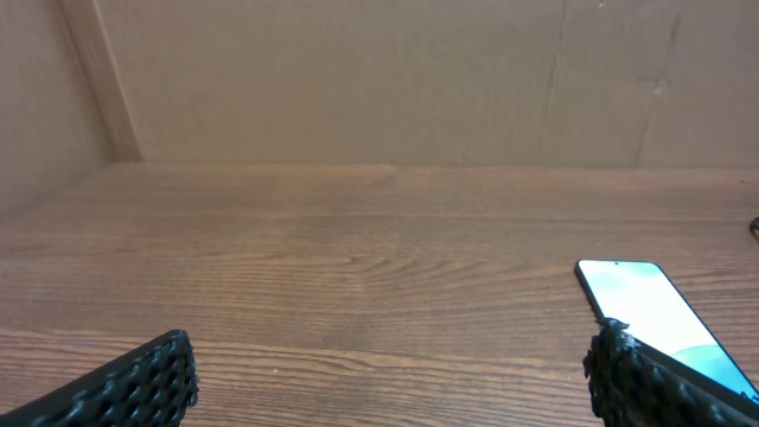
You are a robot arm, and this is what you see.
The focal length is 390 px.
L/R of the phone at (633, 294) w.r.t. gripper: Right.
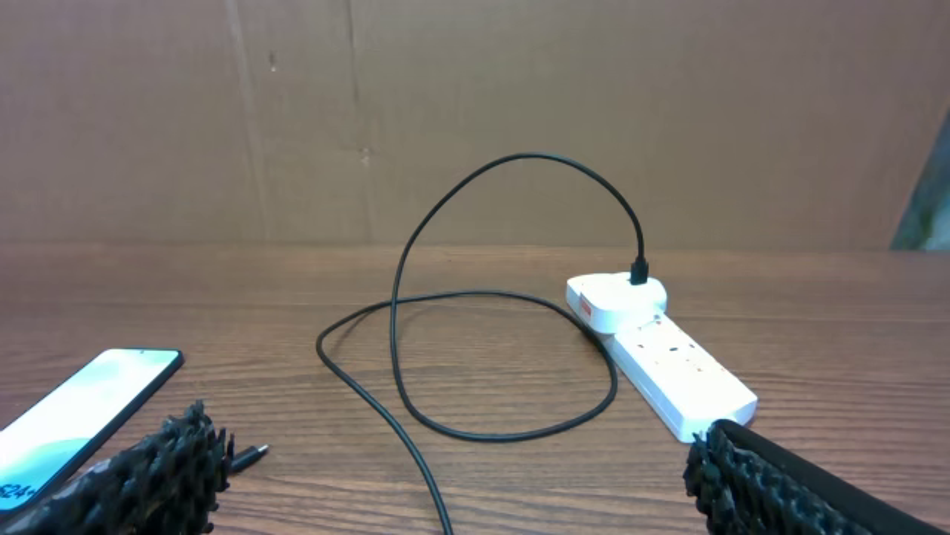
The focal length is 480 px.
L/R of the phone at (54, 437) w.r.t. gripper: Left.
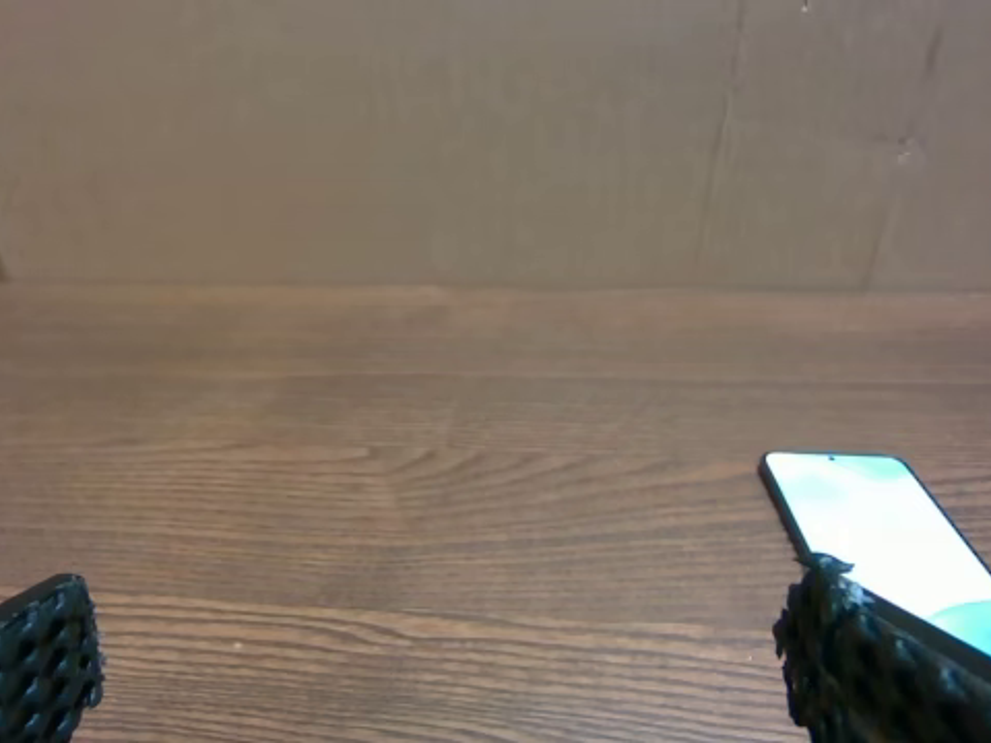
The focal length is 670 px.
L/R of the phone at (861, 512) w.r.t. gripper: Right.
